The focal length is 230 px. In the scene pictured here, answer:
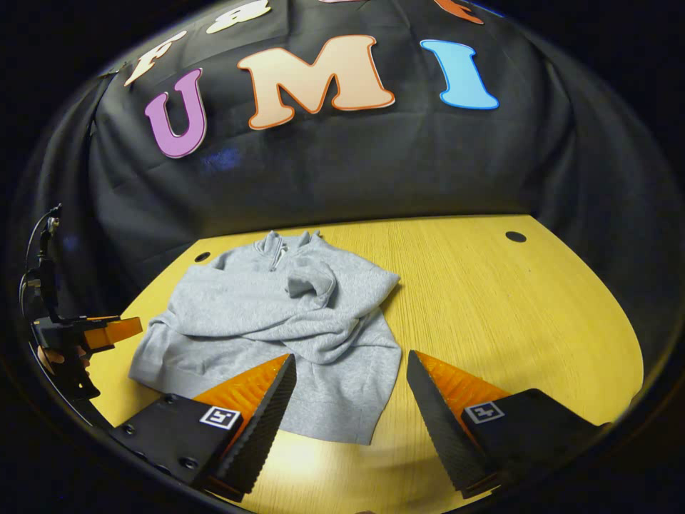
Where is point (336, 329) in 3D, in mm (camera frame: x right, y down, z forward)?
(-7, 95, 253)

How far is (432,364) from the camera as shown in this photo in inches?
4.58

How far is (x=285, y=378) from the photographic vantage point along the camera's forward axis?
0.370 ft

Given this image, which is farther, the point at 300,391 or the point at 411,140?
the point at 411,140

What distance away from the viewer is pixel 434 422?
0.08 meters

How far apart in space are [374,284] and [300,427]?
243 mm

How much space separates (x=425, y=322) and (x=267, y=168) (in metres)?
0.57

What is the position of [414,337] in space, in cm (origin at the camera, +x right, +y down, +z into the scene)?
(9.6, 12.1, 27.6)

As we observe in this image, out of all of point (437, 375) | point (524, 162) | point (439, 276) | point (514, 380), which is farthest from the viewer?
point (524, 162)

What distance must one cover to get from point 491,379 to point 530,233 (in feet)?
1.49

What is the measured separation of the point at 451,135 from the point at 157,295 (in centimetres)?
92.8

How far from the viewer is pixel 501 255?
0.39 meters

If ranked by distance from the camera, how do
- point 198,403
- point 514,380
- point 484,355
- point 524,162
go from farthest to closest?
point 524,162 > point 484,355 > point 514,380 > point 198,403

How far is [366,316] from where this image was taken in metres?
0.29

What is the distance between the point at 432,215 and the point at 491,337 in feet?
1.42

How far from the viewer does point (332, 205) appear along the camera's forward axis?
61.4 centimetres

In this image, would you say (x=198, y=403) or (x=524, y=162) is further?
(x=524, y=162)

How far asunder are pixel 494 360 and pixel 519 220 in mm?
495

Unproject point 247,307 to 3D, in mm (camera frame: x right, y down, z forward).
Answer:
(-149, 88, 327)

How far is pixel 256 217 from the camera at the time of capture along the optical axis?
65.8 cm

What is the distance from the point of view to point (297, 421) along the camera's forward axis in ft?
0.59

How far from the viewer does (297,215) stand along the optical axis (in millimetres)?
643

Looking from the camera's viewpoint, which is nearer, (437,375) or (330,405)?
(437,375)
